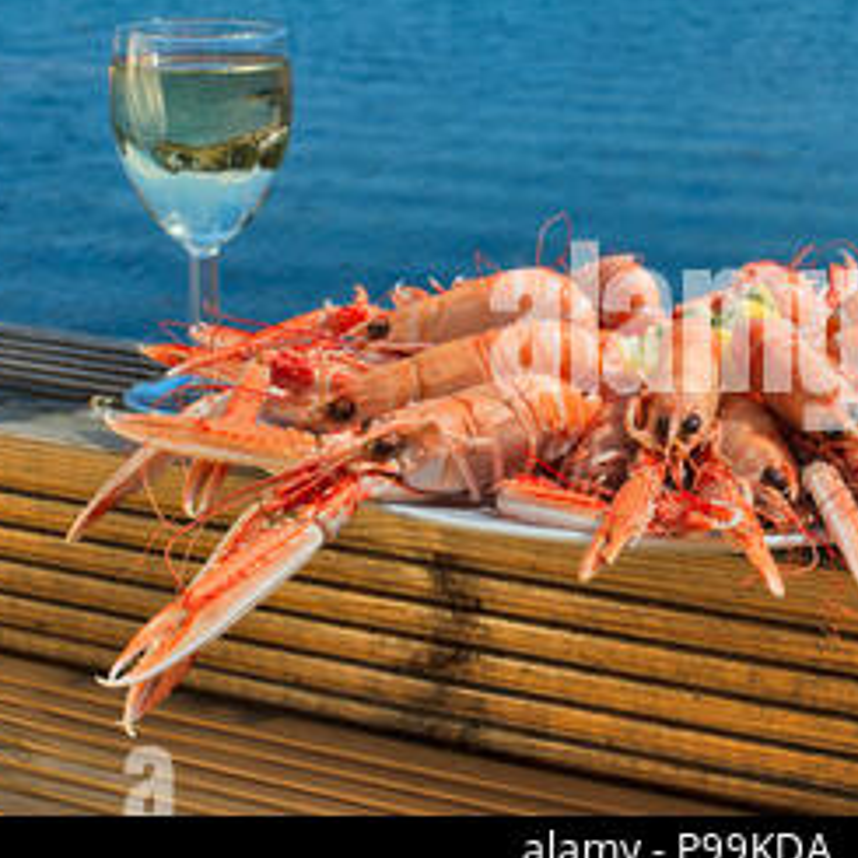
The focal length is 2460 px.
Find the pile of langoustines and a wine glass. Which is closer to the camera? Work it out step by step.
Pile of langoustines: at (691, 436), depth ≈ 95.2 cm
Wine glass: at (201, 131), depth ≈ 108.3 cm
Compare the depths: 95.2 < 108.3
Closer to the camera: pile of langoustines
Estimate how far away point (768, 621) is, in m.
0.973
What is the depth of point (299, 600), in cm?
105.9
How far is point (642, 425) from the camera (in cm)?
96.4
